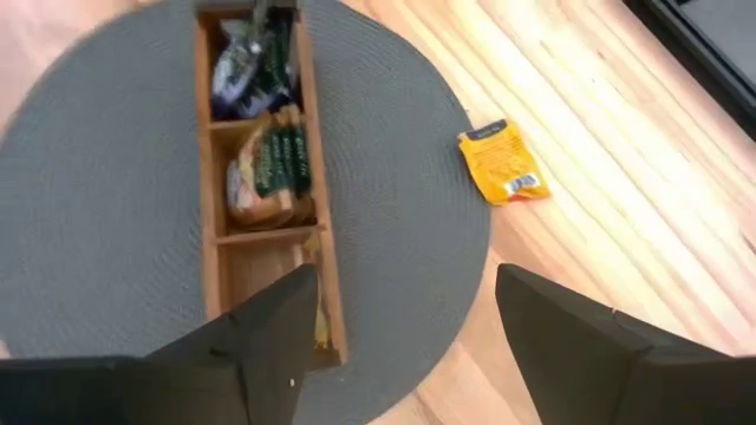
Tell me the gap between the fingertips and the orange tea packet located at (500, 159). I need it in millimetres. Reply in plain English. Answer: Measured at the fingertips, my distance to the orange tea packet located at (500, 159) is 231 mm.
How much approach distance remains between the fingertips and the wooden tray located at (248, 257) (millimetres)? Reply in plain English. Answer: Projected onto the approach axis, the distance from the fingertips to the wooden tray located at (248, 257) comes to 147 mm.
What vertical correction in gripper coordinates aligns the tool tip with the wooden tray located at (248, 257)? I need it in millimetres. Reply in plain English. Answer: The up/down offset of the wooden tray located at (248, 257) from the tool axis, in the end effector's frame, is 68 mm down.
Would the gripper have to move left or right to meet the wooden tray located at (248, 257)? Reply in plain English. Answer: To bring the tool in line with the wooden tray located at (248, 257), nudge it left.
